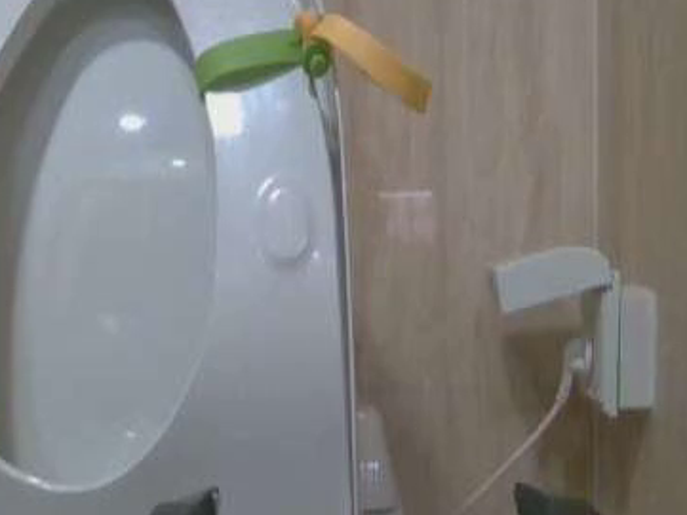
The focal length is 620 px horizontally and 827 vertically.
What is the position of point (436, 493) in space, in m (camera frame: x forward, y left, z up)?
(0.762, -0.116, -0.221)

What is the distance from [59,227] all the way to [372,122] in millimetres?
402

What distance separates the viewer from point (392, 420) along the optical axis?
0.772 m

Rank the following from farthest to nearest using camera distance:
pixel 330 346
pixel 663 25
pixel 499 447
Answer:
1. pixel 499 447
2. pixel 663 25
3. pixel 330 346

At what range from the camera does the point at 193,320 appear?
1.591 ft

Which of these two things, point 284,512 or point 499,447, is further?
point 499,447

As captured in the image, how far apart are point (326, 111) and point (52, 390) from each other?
0.891 feet

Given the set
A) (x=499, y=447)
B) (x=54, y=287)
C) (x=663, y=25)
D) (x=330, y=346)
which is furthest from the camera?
(x=499, y=447)

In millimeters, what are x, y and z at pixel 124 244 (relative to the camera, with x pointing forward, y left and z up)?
(500, 175, 8)

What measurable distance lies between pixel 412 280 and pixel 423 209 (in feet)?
0.221

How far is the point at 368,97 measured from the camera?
2.577 feet

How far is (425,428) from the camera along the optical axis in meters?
0.770

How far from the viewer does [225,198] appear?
0.427m

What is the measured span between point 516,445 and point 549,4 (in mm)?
411

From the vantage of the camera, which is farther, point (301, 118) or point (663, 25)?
point (663, 25)

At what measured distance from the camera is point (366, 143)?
78.6cm

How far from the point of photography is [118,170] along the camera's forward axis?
50.9 cm

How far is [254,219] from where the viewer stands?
421 millimetres

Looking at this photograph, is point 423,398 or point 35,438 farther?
point 423,398

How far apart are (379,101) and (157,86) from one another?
33.4 centimetres

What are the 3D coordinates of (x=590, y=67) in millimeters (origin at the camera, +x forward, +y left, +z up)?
(778, -305, 176)

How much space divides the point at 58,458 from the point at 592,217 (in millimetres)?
629

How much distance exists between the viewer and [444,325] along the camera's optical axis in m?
0.776
